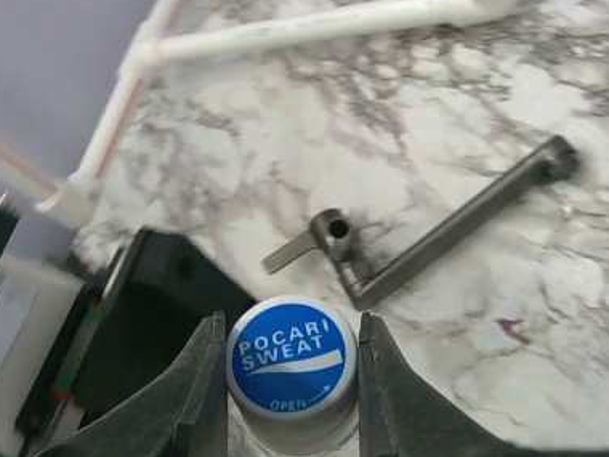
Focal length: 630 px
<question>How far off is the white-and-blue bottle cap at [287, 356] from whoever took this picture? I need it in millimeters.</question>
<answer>The depth is 127 mm.</answer>
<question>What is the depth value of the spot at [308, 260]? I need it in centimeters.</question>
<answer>It's about 54.5 cm away.</answer>
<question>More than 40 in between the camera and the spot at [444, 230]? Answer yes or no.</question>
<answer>no</answer>
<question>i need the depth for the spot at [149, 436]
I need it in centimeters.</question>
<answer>8.1 cm, roughly.</answer>
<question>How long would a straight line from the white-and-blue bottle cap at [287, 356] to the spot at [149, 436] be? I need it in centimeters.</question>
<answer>The distance is about 4.9 cm.</answer>
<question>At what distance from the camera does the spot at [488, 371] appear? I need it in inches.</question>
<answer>16.8 in or so.</answer>
